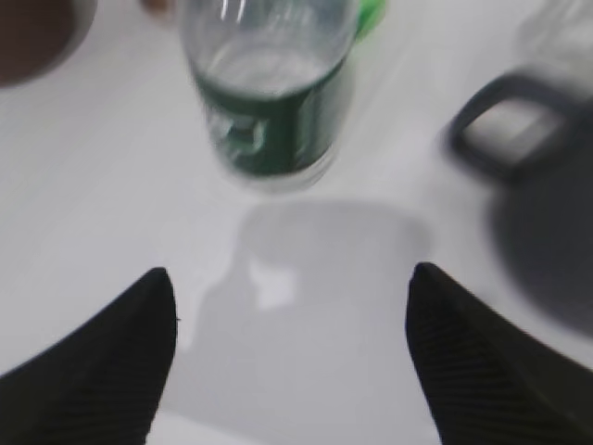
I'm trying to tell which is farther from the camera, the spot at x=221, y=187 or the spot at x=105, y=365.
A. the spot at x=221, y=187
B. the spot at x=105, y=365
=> A
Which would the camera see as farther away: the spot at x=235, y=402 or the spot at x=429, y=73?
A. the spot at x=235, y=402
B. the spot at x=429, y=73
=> B
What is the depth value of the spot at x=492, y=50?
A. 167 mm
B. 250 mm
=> A
